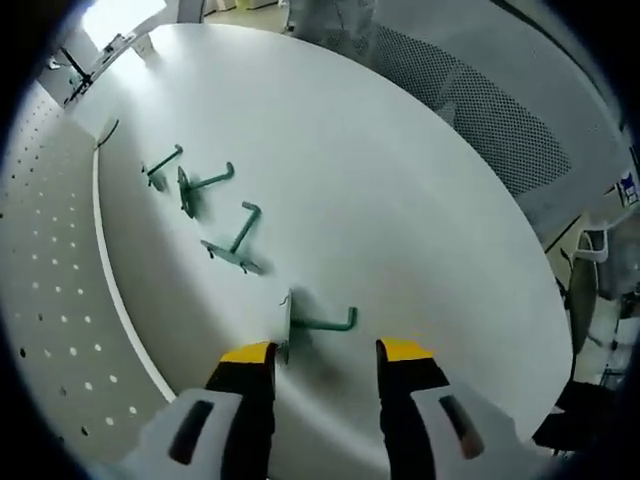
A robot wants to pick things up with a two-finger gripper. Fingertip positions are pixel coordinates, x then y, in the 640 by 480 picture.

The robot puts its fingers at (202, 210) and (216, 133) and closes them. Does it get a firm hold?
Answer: No

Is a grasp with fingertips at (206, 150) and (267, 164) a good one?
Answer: No

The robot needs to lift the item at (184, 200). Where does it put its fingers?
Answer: [[168, 184], [217, 207]]

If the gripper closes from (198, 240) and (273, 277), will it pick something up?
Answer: Yes

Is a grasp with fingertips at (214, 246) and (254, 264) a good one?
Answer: No

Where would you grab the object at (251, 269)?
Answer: [[199, 239], [274, 273]]

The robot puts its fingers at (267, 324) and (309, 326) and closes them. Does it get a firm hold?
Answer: Yes

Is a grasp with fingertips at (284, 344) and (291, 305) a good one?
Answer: No

